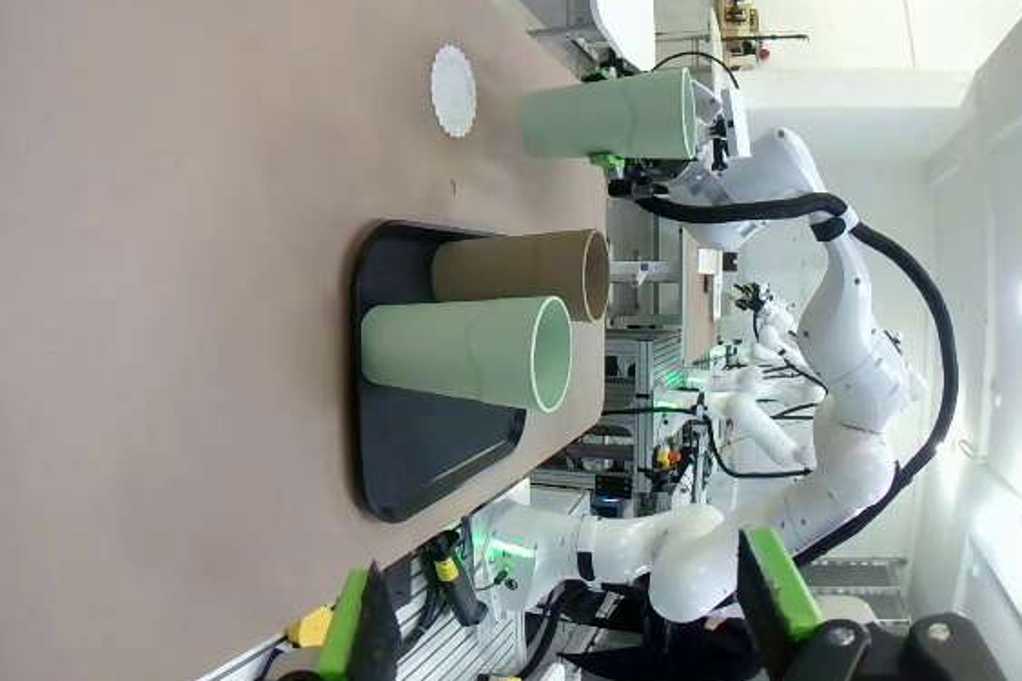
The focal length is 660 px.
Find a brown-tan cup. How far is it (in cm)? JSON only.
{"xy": [547, 264], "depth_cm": 56.0}
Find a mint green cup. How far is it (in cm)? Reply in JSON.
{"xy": [501, 353], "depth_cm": 43.5}
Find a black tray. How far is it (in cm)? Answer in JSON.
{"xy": [422, 444], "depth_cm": 60.6}
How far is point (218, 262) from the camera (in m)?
0.36
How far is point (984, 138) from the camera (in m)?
3.58
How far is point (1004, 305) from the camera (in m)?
3.33
